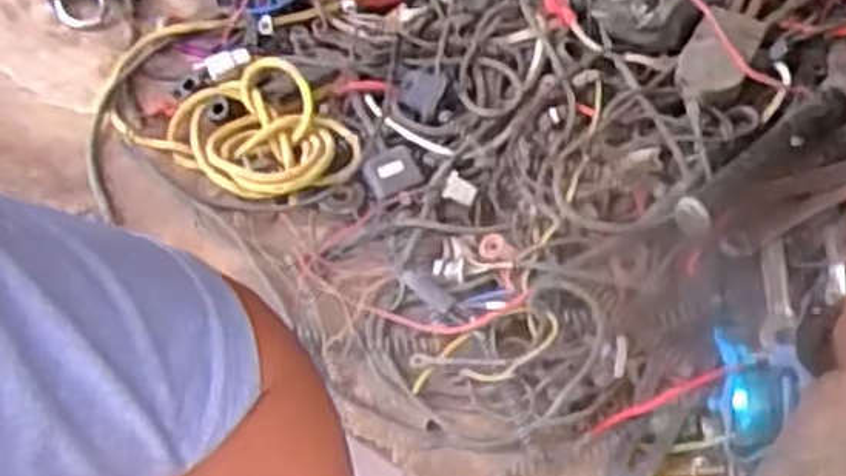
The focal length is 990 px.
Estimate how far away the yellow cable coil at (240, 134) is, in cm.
68.3
